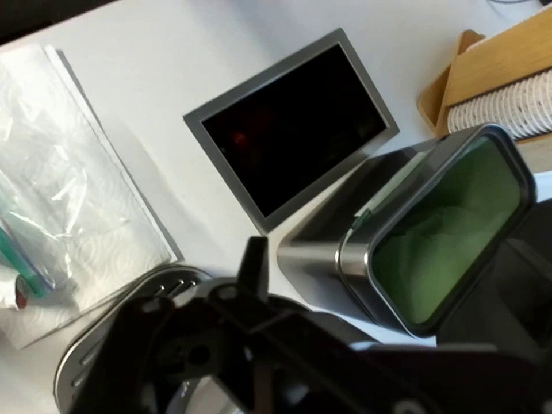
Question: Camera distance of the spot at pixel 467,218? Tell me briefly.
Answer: Depth: 499mm.

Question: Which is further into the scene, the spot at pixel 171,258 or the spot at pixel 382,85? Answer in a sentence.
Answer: The spot at pixel 382,85 is further.

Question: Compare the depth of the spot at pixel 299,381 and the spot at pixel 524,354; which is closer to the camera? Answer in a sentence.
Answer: The spot at pixel 299,381 is in front.

